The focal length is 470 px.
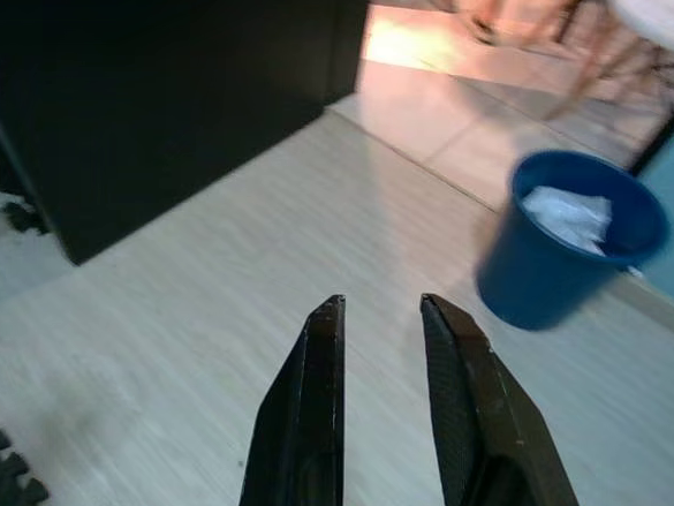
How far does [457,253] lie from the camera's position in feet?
3.499

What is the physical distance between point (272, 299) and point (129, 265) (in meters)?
0.297

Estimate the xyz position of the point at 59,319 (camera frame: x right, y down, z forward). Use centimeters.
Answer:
(-50.8, 12.2, 84.9)

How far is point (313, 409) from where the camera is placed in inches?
2.76

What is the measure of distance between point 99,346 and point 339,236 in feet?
1.727

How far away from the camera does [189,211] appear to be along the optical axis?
1051 mm

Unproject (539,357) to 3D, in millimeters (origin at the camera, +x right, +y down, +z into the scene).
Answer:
(395, 204, 905)

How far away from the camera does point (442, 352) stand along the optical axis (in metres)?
0.089

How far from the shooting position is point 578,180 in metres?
0.906

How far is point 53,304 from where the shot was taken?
86.5 cm

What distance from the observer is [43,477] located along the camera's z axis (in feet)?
2.221

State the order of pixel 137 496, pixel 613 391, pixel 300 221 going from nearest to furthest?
pixel 137 496 → pixel 613 391 → pixel 300 221

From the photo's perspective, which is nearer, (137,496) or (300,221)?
(137,496)

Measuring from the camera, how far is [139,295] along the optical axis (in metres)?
0.898

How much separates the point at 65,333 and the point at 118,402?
0.178 metres

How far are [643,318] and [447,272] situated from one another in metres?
0.435

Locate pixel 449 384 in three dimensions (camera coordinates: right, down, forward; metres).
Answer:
(0.020, 0.023, 0.083)

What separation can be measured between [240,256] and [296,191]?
24.3cm

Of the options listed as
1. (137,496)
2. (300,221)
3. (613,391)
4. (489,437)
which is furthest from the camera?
(300,221)

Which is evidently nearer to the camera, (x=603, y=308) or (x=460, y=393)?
(x=460, y=393)

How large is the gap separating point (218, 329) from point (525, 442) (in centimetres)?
84.8

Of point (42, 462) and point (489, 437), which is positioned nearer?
point (489, 437)

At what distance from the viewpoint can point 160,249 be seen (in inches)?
38.35
